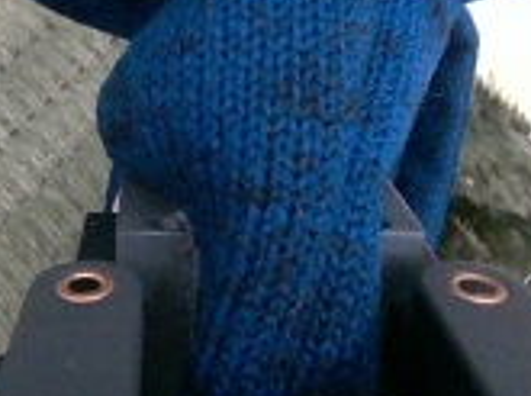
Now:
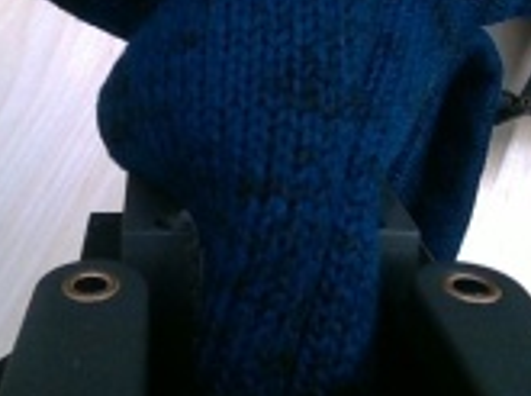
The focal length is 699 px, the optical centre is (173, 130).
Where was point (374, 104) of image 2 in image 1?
on the gripper
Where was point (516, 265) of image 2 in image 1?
out of view
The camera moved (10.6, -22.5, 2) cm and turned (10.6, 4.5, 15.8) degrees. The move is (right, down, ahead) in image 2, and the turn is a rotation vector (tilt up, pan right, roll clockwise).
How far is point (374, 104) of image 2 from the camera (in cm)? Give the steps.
Same point in image 1: it moves with the camera, so can't triangulate
Estimated depth ≈ 8.3 cm
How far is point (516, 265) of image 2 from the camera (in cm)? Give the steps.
Same point in image 1: out of view, so can't triangulate
Estimated depth ≈ 37.9 cm
